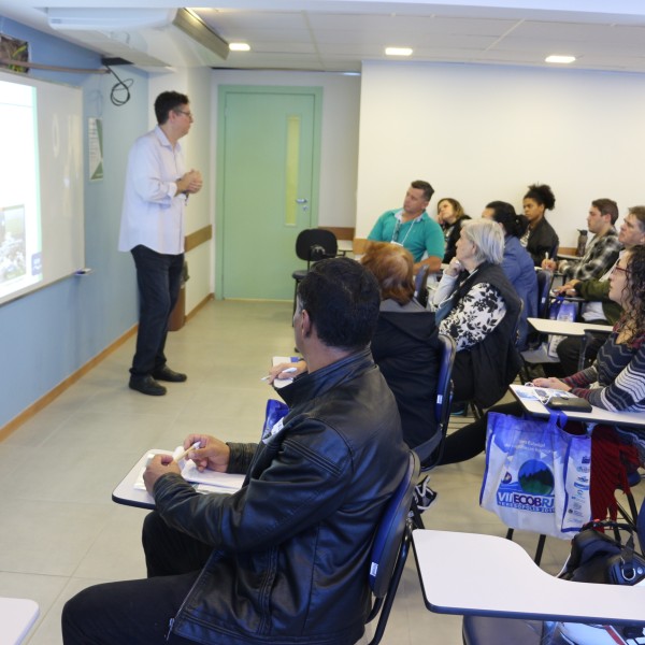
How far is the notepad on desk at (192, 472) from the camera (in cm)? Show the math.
Opposite edges: (136, 472), (244, 476)
True size ≈ 27.2 cm
Size in pixels = √((244 − 136)² + (476 − 472)²) = 108 px
Focal length ≈ 750 px
Distance from the camera = focal length × true size ÷ size in pixels = 750 × 27.2 ÷ 108 = 188.9 cm
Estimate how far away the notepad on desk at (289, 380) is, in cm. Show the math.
Opposite edges: (278, 356), (278, 389)
True size ≈ 13.8 cm
Size in pixels = 389 − 356 = 33 px
Distance from the camera = focal length × true size ÷ size in pixels = 750 × 13.8 ÷ 33 = 313.6 cm
